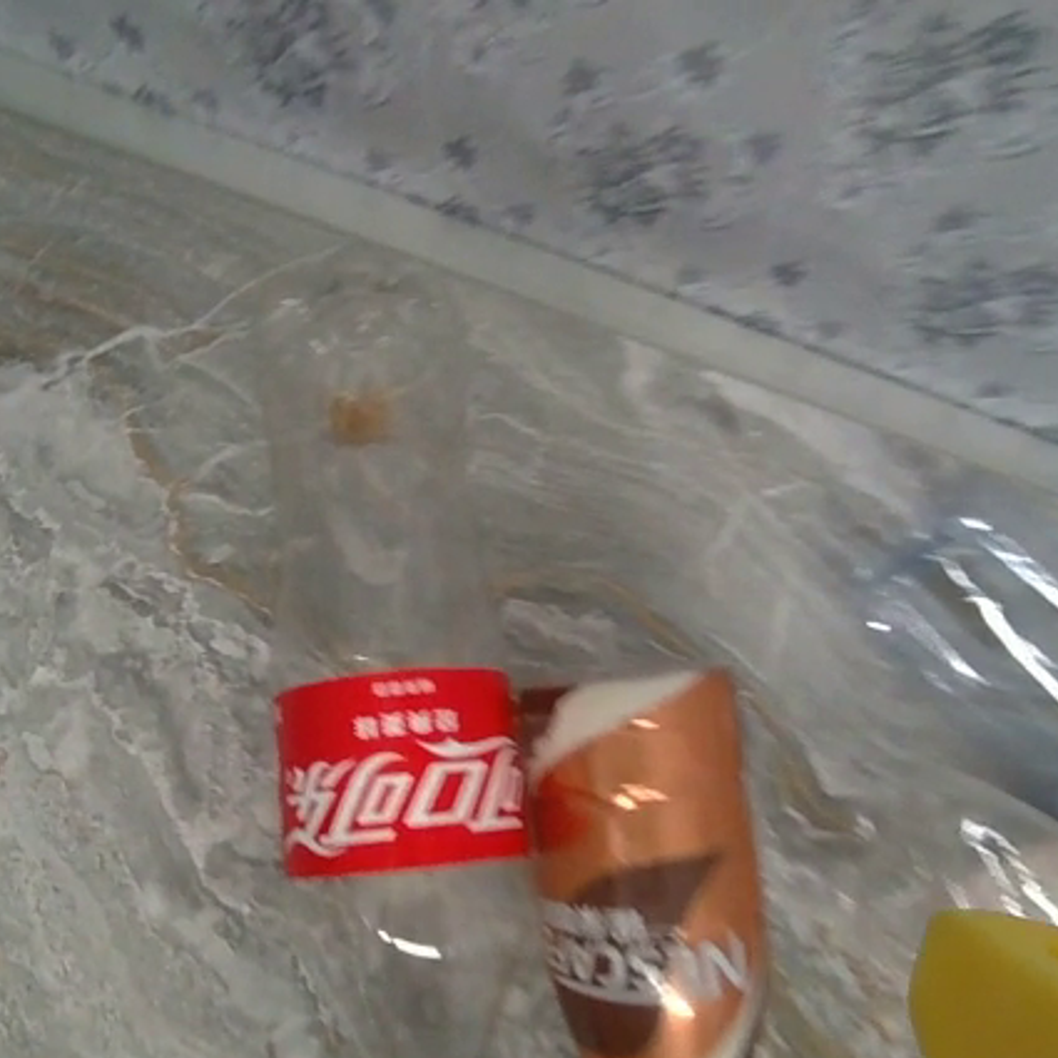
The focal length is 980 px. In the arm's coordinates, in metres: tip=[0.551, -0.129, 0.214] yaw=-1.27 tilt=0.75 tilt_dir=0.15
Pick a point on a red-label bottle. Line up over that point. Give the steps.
Red-label bottle: at (397, 802)
Spot straight below the gripper: (336, 920)
Gap right in the picture ≈ 0.009 m
Gap up in the picture ≈ 0.026 m
Picture right, in the arm's axes = (cos(yaw), sin(yaw)) = (cos(-1.27), sin(-1.27)) = (0.296, -0.955)
Picture up, in the arm's axes = (-sin(yaw), cos(yaw)) = (0.955, 0.296)
Move = gap right · picture right + gap up · picture up = 0.009 · (0.296, -0.955) + 0.026 · (0.955, 0.296) = (0.027, -0.001) m
Target = tip + move = (0.551, -0.129) + (0.027, -0.001) = (0.578, -0.130) m
Length of the move = √(0.027² + (-0.001)²) = 0.027 m
Lined up before the move (within 0.02 m)? 0.027 ≥ 0.02, so no
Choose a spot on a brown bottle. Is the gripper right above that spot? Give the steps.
Brown bottle: at (643, 897)
Spot straight below the gripper: (336, 920)
Gap right in the picture ≈ 0.067 m
Gap up in the picture ≈ 0.006 m
Picture right, in the arm's axes = (cos(yaw), sin(yaw)) = (cos(-1.27), sin(-1.27)) = (0.296, -0.955)
Picture up, in the arm's axes = (-sin(yaw), cos(yaw)) = (0.955, 0.296)
Move = gap right · picture right + gap up · picture up = 0.067 · (0.296, -0.955) + 0.006 · (0.955, 0.296) = (0.026, -0.062) m
Target = tip + move = (0.551, -0.129) + (0.026, -0.062) = (0.577, -0.191) m
Length of the move = √(0.026² + (-0.062)²) = 0.067 m
Lined up (within 0.02 m)? 0.067 ≥ 0.02, so no
